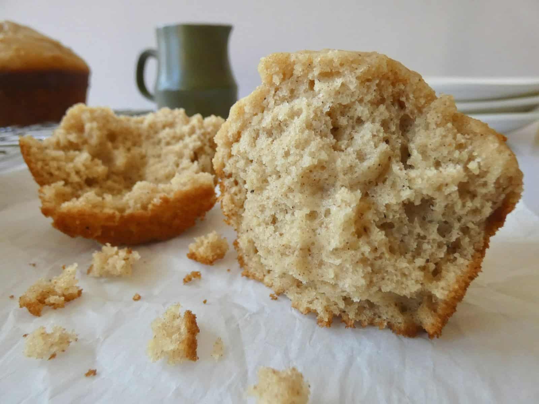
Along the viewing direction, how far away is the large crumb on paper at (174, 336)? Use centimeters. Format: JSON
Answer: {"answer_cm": 13.1}
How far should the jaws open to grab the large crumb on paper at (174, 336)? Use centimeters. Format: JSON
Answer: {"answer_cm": 1.1}
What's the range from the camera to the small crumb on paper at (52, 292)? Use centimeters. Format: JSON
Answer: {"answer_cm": 14.6}
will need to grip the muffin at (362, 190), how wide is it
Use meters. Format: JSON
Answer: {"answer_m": 0.069}
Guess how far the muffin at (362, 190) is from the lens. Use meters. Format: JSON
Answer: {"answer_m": 0.133}
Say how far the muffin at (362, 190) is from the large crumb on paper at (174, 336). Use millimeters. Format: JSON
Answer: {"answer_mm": 56}
